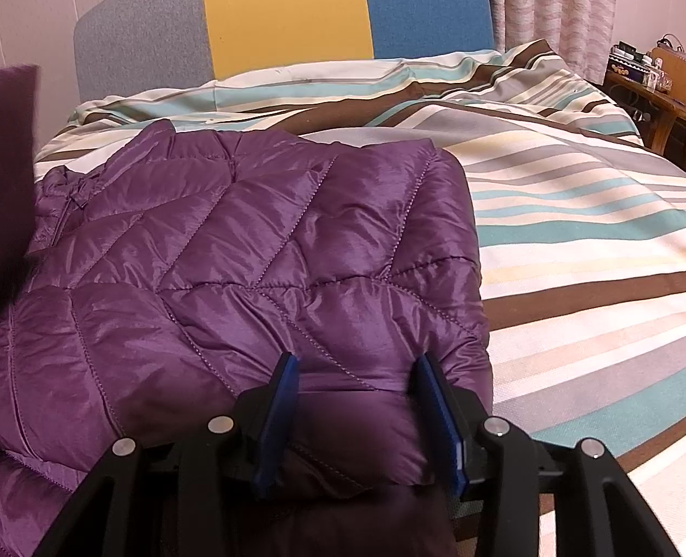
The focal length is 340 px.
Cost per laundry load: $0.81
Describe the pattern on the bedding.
It has stripes in white, brown, teal, grey and beige.
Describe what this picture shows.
A two-jawed gripper is at a purple quilted garment lying on a bed with striped bedding, with a grey, yellow and blue panel behind it.
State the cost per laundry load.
The cost per laundry load is $0.81.
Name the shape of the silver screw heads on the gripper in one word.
Round
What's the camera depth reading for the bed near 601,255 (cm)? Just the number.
15.9
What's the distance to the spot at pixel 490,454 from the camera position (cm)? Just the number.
6.6
